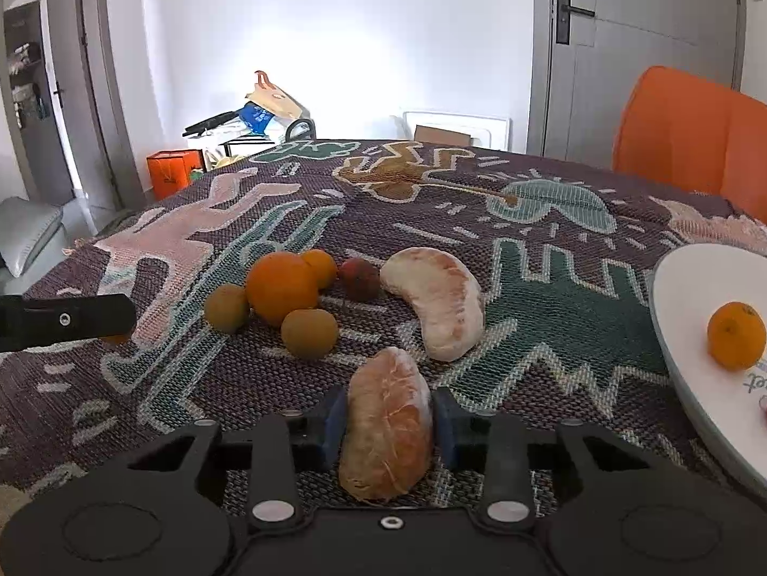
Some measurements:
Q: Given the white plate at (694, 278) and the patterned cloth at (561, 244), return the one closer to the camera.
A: white plate
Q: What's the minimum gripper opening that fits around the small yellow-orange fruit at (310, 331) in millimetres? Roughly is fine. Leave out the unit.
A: 28
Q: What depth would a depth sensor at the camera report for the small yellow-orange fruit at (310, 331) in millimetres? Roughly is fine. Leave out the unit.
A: 187
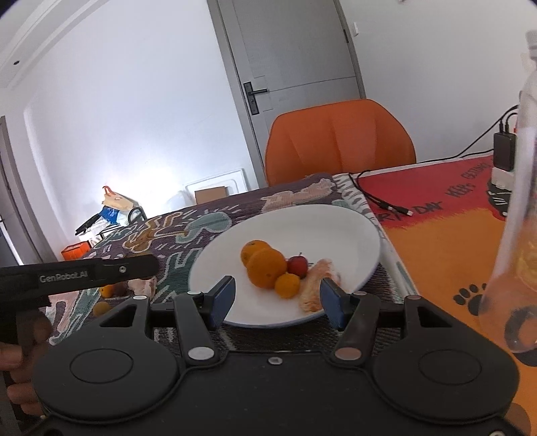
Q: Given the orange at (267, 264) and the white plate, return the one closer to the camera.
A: orange
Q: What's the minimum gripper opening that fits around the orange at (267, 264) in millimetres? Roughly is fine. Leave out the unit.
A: 36
